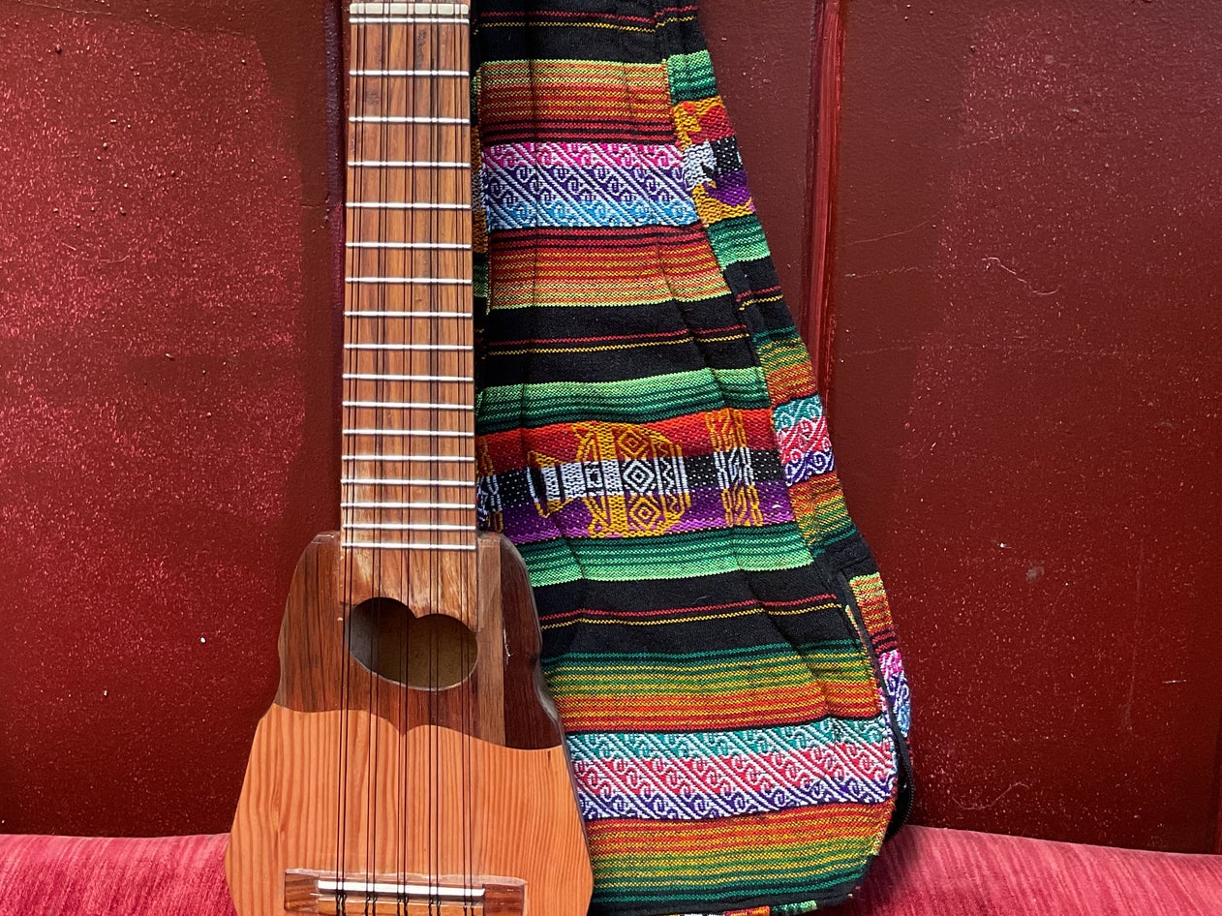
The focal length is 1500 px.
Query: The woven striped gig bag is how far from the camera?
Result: 27.4 inches
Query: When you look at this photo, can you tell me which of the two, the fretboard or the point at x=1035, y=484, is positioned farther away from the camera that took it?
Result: The point at x=1035, y=484
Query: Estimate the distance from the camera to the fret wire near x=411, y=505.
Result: 24.9 inches
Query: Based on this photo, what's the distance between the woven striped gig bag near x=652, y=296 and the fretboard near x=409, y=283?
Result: 4.9 inches
